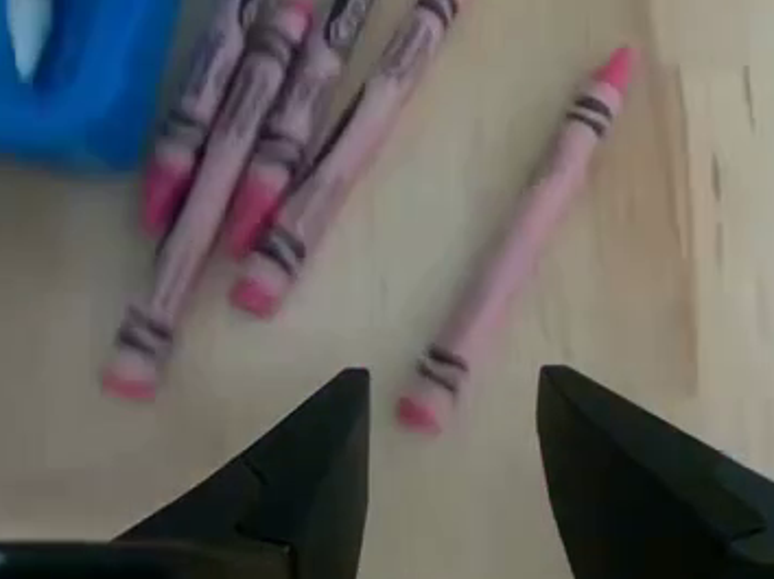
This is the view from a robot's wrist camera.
### Tapping the pink crayon at [440, 374] on its right side as the camera sees it: will that move the pink crayon at [440, 374] away from the pinkish-red crayon at [291, 138]?
no

### Using top-left origin pixel coordinates, which of the pink crayon at [440, 374] or the pinkish-red crayon at [291, 138] has the minimum vertical coordinate?
the pinkish-red crayon

### In a mirrored copy of this image, which would be further right, the pinkish-red crayon at [291, 138] or the pink crayon at [440, 374]?
the pinkish-red crayon

